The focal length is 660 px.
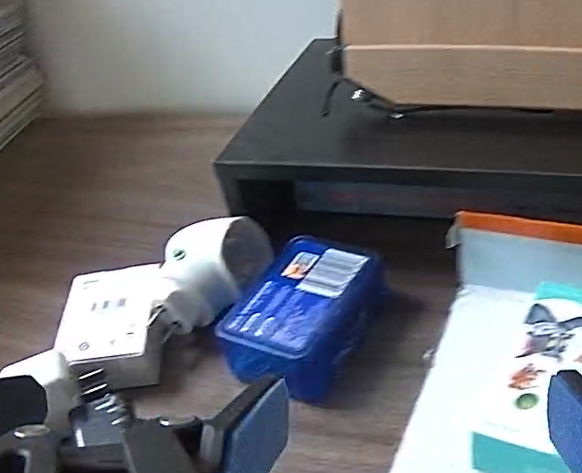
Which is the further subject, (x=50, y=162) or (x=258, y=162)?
(x=50, y=162)

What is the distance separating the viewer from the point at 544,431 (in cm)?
25.0

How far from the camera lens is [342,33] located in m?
0.40

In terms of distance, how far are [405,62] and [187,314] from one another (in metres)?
0.19

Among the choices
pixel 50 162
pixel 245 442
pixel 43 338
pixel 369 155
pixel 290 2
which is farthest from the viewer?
pixel 50 162

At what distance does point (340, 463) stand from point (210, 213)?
0.24 metres

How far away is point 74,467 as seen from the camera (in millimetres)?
88

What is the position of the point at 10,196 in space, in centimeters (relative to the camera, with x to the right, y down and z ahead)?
(-26.4, -3.5, 58.0)

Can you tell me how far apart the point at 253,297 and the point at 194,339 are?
5.5 centimetres

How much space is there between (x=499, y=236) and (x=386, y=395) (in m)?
0.10

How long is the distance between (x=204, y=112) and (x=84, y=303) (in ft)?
0.97

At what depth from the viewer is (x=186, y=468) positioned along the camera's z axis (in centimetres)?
8.3

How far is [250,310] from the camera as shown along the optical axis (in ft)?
1.15

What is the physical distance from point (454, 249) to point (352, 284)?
9.0 cm

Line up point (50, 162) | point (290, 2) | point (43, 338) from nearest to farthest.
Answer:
1. point (43, 338)
2. point (290, 2)
3. point (50, 162)

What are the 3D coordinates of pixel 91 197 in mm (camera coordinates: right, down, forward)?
(-171, -32, 547)

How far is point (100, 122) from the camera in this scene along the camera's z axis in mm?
672

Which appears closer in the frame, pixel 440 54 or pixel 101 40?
pixel 440 54

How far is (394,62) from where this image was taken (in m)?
0.38

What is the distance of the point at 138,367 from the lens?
0.35 m

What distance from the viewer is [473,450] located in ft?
0.88

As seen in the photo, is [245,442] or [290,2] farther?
[290,2]

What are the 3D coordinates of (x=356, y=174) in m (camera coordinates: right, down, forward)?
(0.036, -0.034, 0.363)
